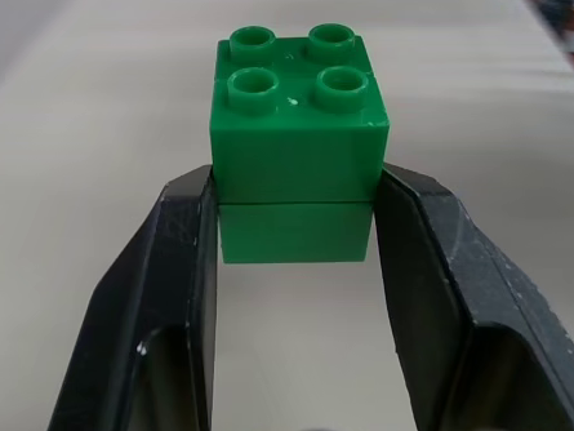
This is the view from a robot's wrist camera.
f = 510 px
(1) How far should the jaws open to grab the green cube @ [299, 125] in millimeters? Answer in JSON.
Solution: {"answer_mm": 31}
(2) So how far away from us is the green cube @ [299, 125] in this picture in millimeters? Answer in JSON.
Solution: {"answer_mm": 89}
